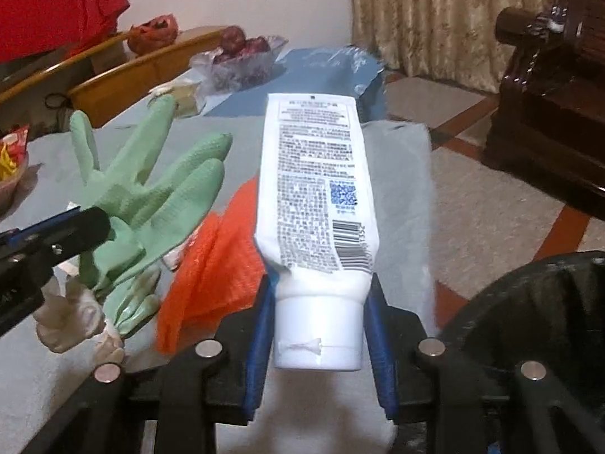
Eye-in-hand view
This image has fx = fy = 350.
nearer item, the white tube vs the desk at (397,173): The white tube
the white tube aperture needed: 44 millimeters
